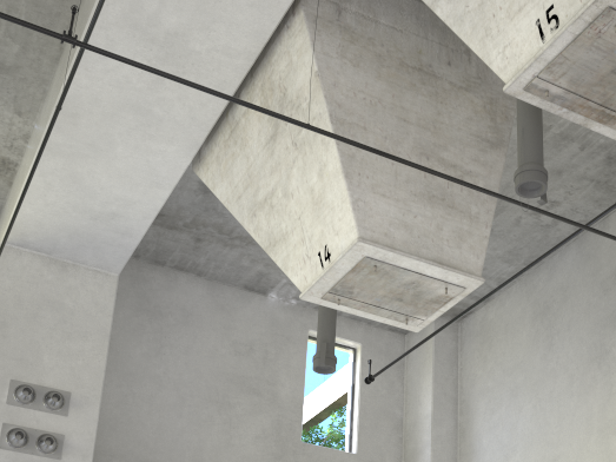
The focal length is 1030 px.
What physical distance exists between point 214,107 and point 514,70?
162 inches

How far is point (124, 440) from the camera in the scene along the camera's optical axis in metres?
13.0

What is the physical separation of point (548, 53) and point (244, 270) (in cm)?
833

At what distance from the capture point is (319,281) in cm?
889

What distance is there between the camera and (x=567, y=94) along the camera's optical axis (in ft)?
22.6

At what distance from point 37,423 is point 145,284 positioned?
2925 millimetres

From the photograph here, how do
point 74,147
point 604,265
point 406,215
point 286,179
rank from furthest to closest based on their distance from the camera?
point 604,265 > point 74,147 > point 286,179 > point 406,215

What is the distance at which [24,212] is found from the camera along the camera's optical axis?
12.2 m

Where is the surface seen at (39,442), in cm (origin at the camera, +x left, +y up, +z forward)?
(303, -237, 1171)

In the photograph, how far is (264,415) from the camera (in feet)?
46.1

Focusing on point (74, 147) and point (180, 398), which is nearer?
point (74, 147)

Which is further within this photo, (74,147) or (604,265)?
(604,265)

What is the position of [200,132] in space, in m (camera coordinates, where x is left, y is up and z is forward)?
(1.04, 0.93, 10.69)

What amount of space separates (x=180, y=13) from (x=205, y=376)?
5.92 meters

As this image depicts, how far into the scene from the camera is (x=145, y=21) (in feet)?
31.1

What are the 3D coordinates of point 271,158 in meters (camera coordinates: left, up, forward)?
(0.32, 0.63, 9.73)

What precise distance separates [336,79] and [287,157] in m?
0.85

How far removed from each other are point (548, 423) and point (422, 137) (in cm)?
494

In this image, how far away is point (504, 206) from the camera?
12.7 m

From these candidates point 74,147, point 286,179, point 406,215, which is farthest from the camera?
point 74,147

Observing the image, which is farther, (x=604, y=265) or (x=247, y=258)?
(x=247, y=258)

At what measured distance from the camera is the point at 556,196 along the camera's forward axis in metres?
12.4

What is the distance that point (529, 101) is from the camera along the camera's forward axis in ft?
22.9
